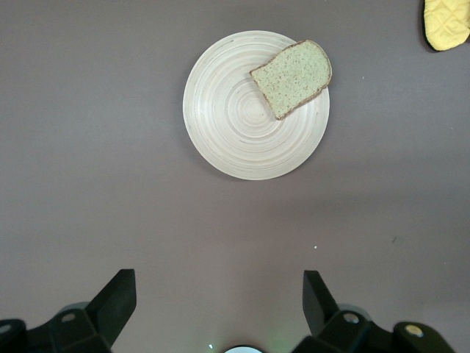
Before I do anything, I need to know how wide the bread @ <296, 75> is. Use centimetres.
14.2 cm

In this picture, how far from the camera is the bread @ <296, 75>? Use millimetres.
572 mm

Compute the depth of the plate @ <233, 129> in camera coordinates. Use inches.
24.5 in

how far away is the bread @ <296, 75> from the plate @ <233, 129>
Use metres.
0.169 m

